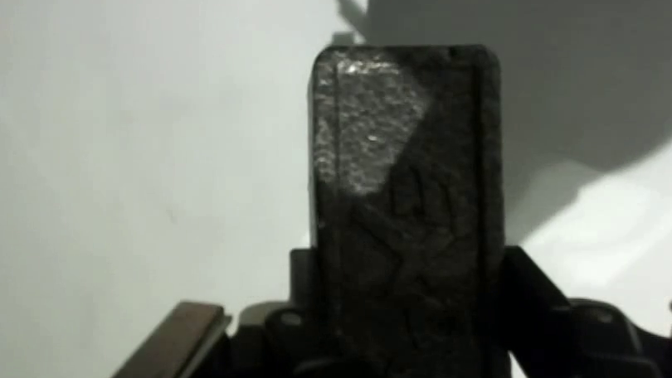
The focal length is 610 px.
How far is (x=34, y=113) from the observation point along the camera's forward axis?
288mm

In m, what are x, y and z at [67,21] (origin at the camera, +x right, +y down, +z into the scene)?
(-0.128, -0.080, 0.290)

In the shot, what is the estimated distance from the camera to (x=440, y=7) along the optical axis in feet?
0.928

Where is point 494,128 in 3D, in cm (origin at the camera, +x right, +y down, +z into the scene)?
(4.2, -1.6, 16.7)

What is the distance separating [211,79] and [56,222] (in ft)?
0.331

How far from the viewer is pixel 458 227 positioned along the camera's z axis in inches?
6.25

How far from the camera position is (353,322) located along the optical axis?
15.2 centimetres

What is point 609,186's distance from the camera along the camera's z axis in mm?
280

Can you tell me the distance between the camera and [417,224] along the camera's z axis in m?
0.158

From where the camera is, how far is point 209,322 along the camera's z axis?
0.379ft

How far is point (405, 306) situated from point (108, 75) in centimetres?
20.1

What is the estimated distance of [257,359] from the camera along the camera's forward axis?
0.116 metres

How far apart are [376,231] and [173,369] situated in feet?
0.227

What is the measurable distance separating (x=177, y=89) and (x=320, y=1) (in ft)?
0.253

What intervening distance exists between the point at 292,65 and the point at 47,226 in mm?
139

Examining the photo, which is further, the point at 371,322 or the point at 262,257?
the point at 262,257

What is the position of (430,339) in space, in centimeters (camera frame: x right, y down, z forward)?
(2.3, 3.8, 15.2)

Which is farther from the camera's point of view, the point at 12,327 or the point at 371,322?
the point at 12,327

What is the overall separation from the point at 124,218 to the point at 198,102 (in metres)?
0.065

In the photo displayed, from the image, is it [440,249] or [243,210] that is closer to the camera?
[440,249]

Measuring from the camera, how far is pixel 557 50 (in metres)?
0.282
